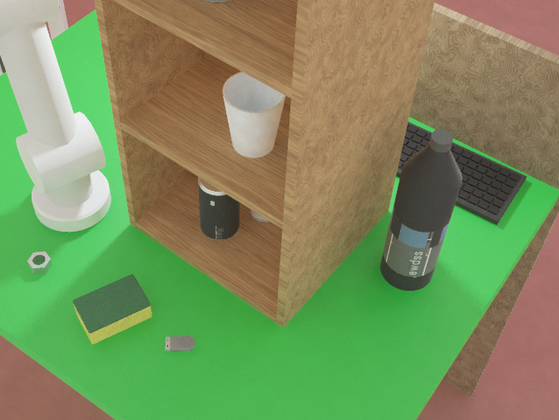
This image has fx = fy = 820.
- How far is the plug @ x=180, y=343 from where the picture was taken? Give it in m.
- Approximately 1.25 m.
- Tell me the distance from the viewpoint to the cup @ x=249, y=125. Give it in m.
- Approximately 1.11 m.
- Work out how far the can @ x=217, y=212 is from the camera's viewpoint. Give it in m.
- Approximately 1.31 m.
- Tell me the distance from the camera to the nut @ x=38, y=258. Give it in m.
- Approximately 1.34 m.
- Checking: how far is the spot at pixel x=359, y=208 from my camera right now? Give it in m.
- Approximately 1.30 m.
- Depth of the spot at pixel x=221, y=205 minus depth of the spot at pixel x=295, y=56? Give it in m.
- Approximately 0.42 m.
- How far from the nut @ x=38, y=258 is the can @ x=217, y=212? Give it in m.
- Approximately 0.31 m.
- In this picture, how far from the camera is the spot at pixel x=496, y=219? Give it in m.
- Approximately 1.43 m.
